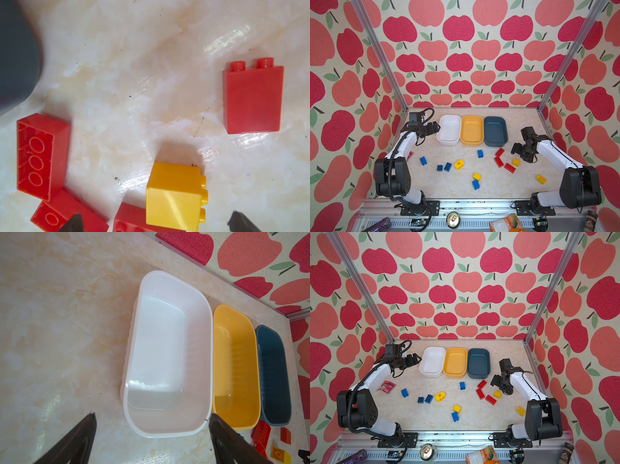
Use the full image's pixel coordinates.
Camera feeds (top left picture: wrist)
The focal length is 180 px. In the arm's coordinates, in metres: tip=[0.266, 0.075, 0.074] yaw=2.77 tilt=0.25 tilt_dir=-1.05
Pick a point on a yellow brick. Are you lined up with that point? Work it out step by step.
Yellow brick: at (174, 197)
Spot straight below the gripper: (165, 176)
Offset right in the image ≈ 0.008 m
Offset up in the image ≈ -0.009 m
Image right, in the arm's axes = (cos(yaw), sin(yaw)) = (cos(2.77), sin(2.77)) = (-0.932, 0.363)
Image up, in the arm's axes = (-sin(yaw), cos(yaw)) = (-0.363, -0.932)
Move = offset right · image right + offset up · image up = 0.008 · (-0.932, 0.363) + (-0.009) · (-0.363, -0.932) = (-0.004, 0.011) m
Target = tip + move = (0.266, 0.075) + (-0.004, 0.011) = (0.262, 0.086) m
Length of the move = √((-0.004)² + 0.011²) = 0.012 m
Lined up (within 0.02 m)? 0.012 < 0.02, so yes
